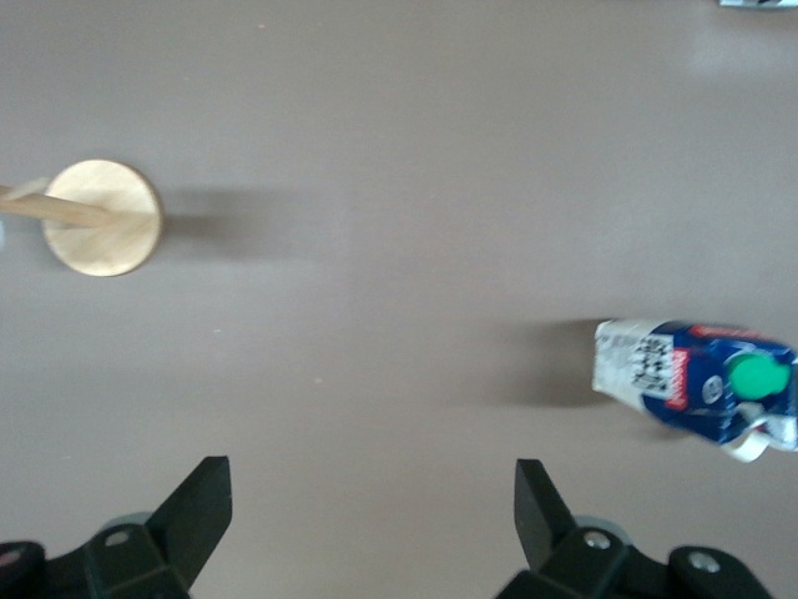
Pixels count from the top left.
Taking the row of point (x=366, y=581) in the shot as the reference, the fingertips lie above it.
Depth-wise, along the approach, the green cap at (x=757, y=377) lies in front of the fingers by 16.6 cm.
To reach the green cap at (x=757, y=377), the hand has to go right.
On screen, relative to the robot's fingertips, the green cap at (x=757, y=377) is higher.
